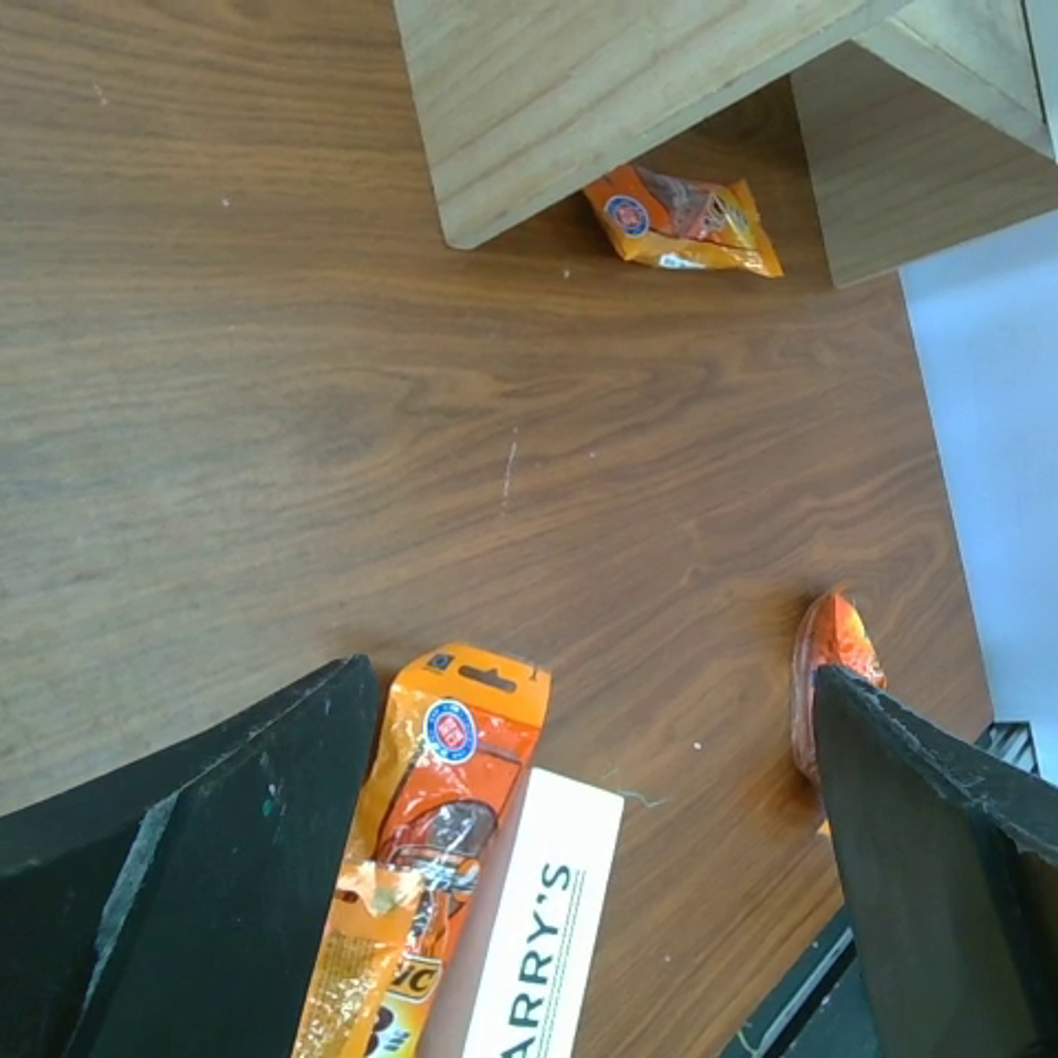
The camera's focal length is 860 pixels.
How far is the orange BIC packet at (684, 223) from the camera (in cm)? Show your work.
True size ~ 4.8 cm
Endpoints: (678, 267), (690, 182)
Size in pixels = sqrt((690 - 678)**2 + (267 - 182)**2) = 86 px
Depth = focal length * true size / size in pixels = 860 * 4.8 / 86 = 48.0 cm
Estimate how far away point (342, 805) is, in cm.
13.0
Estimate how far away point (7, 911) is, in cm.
6.0
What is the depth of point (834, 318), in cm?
68.1
